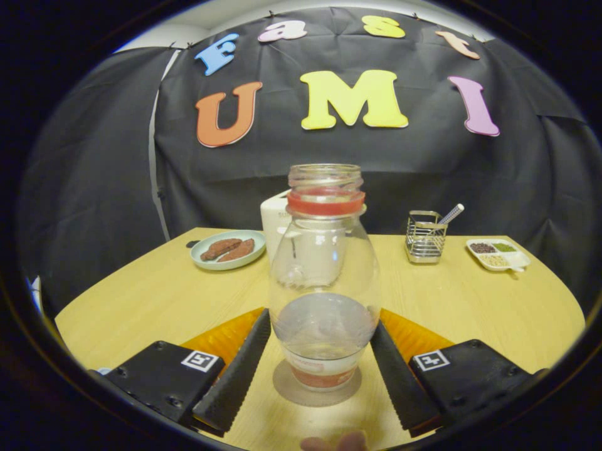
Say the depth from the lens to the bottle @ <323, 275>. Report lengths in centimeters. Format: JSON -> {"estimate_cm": 9.2}
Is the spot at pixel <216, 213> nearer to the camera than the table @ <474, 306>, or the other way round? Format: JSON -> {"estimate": "table @ <474, 306>"}
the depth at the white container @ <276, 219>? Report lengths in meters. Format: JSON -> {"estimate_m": 0.305}
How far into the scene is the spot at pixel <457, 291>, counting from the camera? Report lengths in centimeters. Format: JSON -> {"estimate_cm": 25.7}
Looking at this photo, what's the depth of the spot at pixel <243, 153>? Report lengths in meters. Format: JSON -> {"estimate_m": 0.694}
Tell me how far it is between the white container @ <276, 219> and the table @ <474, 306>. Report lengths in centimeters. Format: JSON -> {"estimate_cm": 35.6}
